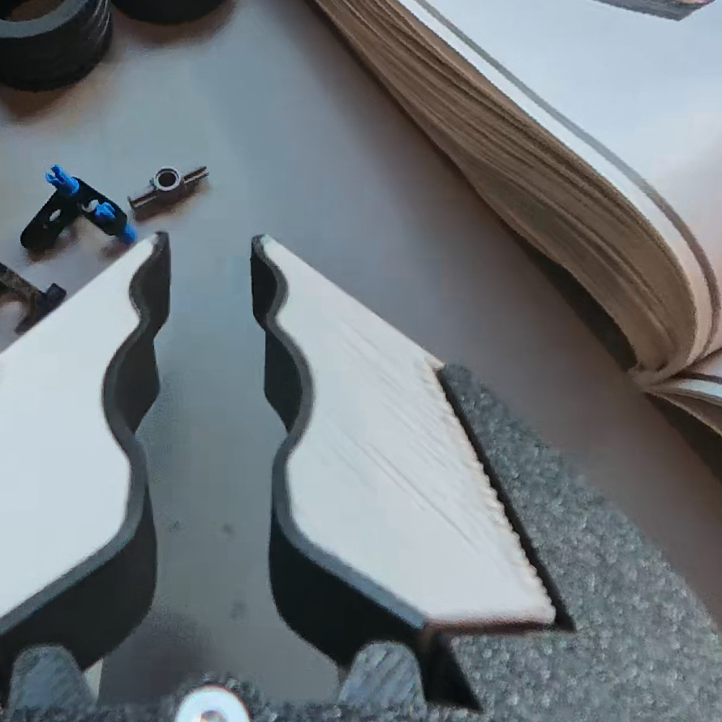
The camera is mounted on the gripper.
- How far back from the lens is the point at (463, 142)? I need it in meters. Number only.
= 0.176
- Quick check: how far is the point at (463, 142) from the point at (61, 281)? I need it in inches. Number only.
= 4.4
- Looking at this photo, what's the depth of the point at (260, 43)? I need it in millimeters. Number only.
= 189
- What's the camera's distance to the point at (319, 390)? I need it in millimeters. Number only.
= 94
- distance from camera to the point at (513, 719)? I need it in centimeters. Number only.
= 6.3
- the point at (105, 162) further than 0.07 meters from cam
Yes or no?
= yes
